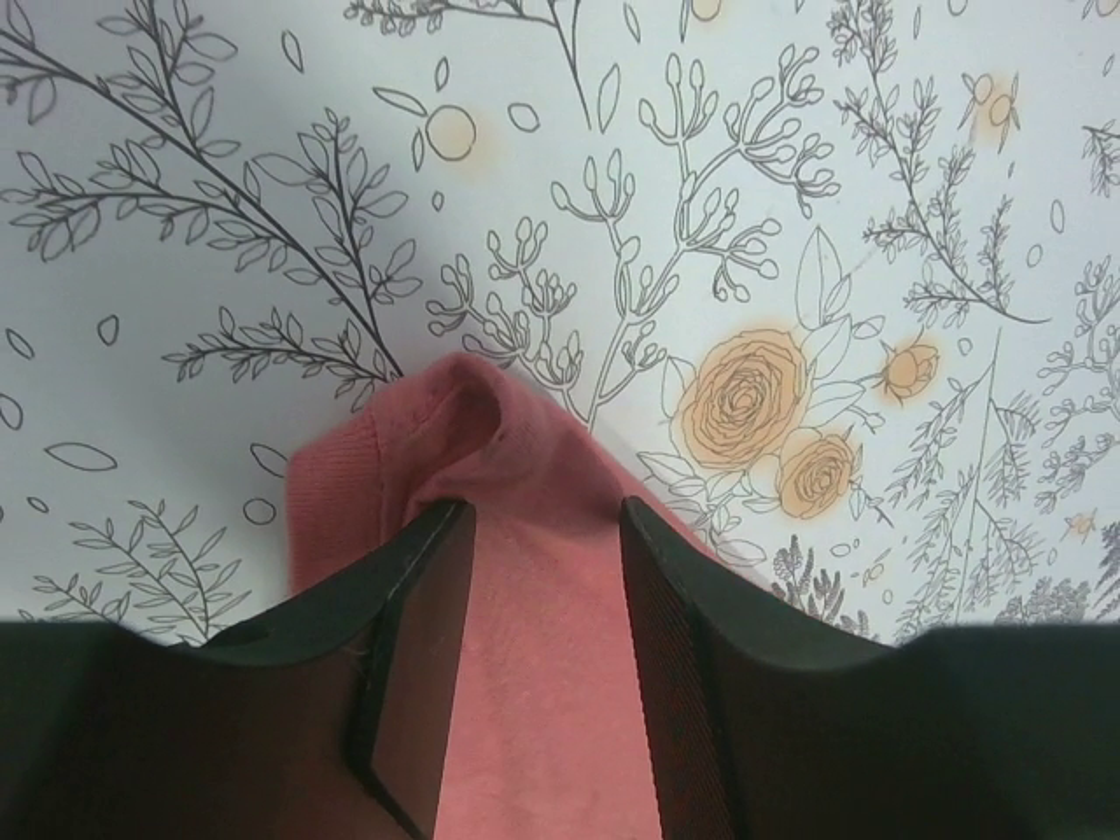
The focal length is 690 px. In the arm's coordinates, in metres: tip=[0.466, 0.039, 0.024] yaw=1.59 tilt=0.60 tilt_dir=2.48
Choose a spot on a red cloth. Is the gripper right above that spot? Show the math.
Red cloth: at (546, 751)
Going straight down, the gripper lands at: (538, 507)
Error right in the image ≈ 0.004 m
Error up in the image ≈ -0.083 m
Image right, in the arm's axes = (cos(yaw), sin(yaw)) = (cos(1.59), sin(1.59)) = (-0.019, 1.000)
Image up, in the arm's axes = (-sin(yaw), cos(yaw)) = (-1.000, -0.019)
Move = error right * image right + error up * image up = 0.004 * (-0.019, 1.000) + (-0.083) * (-1.000, -0.019) = (0.083, 0.006) m
New position = tip + move = (0.466, 0.039) + (0.083, 0.006) = (0.549, 0.045) m
Distance to move = sqrt(0.083^2 + 0.006^2) = 0.083 m
Lined up (within 0.02 m)? 0.083 >= 0.02, so no
